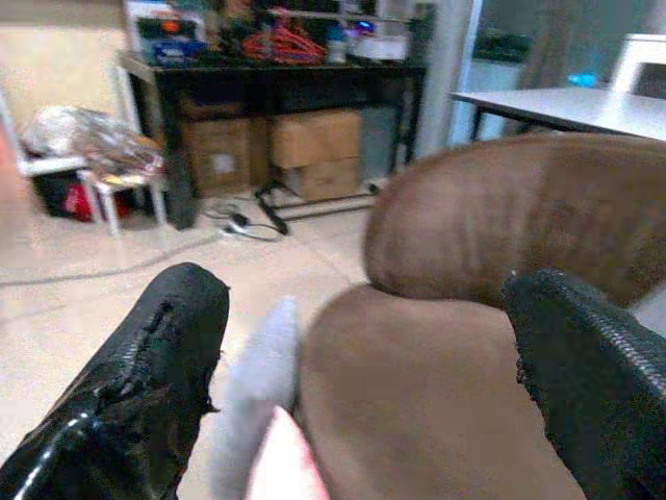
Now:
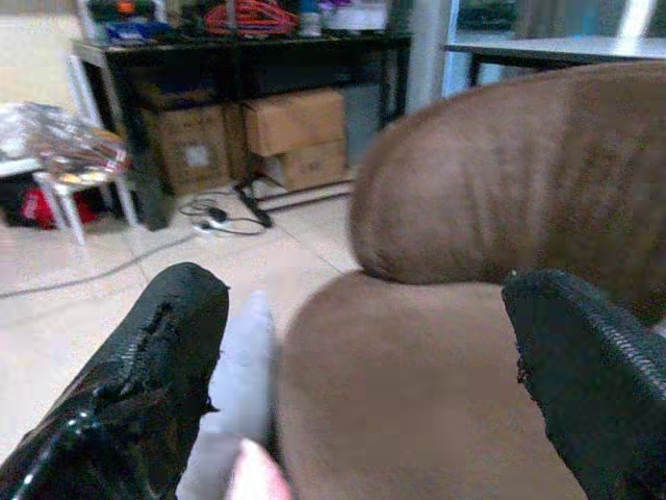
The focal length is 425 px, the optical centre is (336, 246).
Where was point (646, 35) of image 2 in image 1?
[633, 92]
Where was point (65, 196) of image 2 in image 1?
[106, 194]
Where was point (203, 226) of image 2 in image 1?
[226, 229]
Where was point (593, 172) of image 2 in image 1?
[560, 221]
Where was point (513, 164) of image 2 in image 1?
[498, 209]
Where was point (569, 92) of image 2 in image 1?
[546, 154]
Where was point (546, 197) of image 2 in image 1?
[523, 237]
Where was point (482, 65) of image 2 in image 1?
[484, 114]
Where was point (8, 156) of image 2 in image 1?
[55, 154]
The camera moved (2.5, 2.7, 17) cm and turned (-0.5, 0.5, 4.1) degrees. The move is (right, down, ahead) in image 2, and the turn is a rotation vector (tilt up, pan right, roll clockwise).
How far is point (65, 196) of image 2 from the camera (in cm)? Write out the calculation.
Same point in image 1: (106, 194)
Lens distortion: small
With the camera's turn undone = (106, 194) rotated by (0.5, -0.5, -4.1) degrees = (98, 207)
Parallax in x = 98 - 65 = 33 px
Pixels from centre = 98 - 336 = -238 px
Depth = (focal length * move right - pixels from centre * move ahead) / parallax = (425 * 2.5 - (-238) * 17) / 33 = (1062.5 - (-4046)) / 33 = 5108.5 / 33 = 154.8 cm
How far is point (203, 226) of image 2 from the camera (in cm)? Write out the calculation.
Same point in image 1: (226, 229)
Lens distortion: small
With the camera's turn undone = (226, 229) rotated by (0.5, -0.5, -4.1) degrees = (221, 233)
Parallax in x = 221 - 203 = 18 px
Pixels from centre = 221 - 336 = -115 px
Depth = (focal length * move right - pixels from centre * move ahead) / parallax = (425 * 2.5 - (-115) * 17) / 18 = (1062.5 - (-1955)) / 18 = 3017.5 / 18 = 167.6 cm
